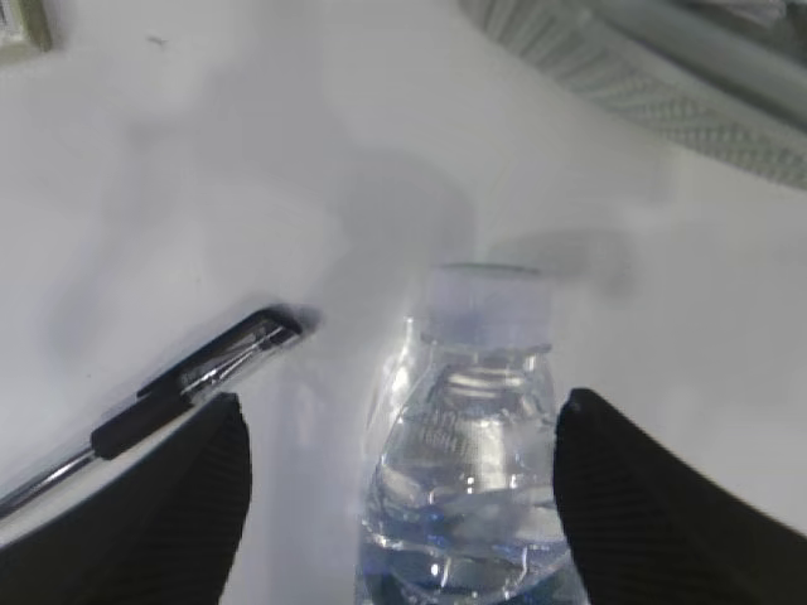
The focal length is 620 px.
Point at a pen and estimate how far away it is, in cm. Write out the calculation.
Position in the image: (270, 330)
Edges: (135, 399), (156, 430)
Apparent size = √((156 - 135)² + (430 - 399)²) = 37 px
Physical size ≈ 1.1 cm
Depth = focal length × physical size / apparent size = 620 × 1.1 / 37 = 18.4 cm
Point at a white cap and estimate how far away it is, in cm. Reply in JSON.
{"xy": [477, 305], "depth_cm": 14.8}
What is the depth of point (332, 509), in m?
0.19
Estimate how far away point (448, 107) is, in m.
0.18
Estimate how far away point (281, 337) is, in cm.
17.9
